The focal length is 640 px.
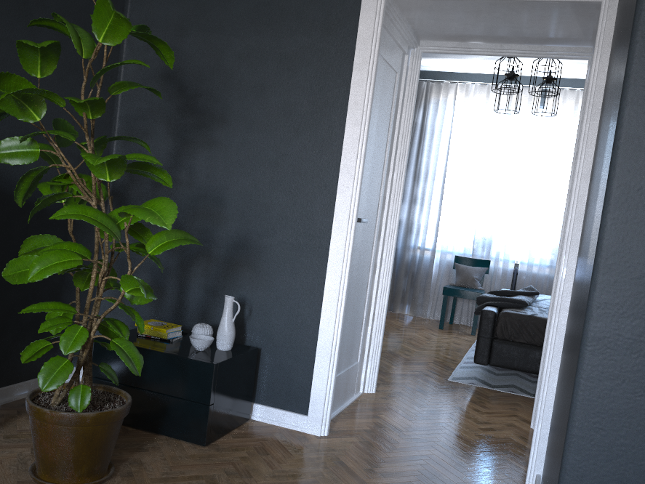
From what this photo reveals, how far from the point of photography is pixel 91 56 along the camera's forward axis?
2.39 m

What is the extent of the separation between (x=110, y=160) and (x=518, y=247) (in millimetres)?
6233

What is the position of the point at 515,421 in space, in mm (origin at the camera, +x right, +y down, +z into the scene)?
(1183, 1096, 3907)

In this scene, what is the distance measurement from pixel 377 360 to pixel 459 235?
145 inches

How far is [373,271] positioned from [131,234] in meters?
1.77

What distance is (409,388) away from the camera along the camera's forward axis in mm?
4356

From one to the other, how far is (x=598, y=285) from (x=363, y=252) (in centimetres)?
202

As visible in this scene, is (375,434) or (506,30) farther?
(506,30)

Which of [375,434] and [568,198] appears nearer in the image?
[375,434]

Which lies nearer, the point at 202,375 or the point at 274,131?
the point at 202,375

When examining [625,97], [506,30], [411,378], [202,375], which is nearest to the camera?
[625,97]

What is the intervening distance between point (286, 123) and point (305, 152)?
7.1 inches

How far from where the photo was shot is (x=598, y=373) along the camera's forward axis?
1766 millimetres

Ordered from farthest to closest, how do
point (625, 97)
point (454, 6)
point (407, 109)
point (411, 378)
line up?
point (411, 378) > point (407, 109) > point (454, 6) > point (625, 97)

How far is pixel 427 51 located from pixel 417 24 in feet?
1.19

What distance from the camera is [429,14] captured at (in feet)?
11.4

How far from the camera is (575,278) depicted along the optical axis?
8.75ft

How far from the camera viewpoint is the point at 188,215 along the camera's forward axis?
11.5 feet

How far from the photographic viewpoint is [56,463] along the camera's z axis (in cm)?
231

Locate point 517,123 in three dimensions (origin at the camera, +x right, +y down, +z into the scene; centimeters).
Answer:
(218, -133, 726)

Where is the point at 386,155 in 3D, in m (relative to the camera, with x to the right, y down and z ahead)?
(0.38, -0.52, 3.88)

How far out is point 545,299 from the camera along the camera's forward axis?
5323 mm

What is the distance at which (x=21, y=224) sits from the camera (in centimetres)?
310
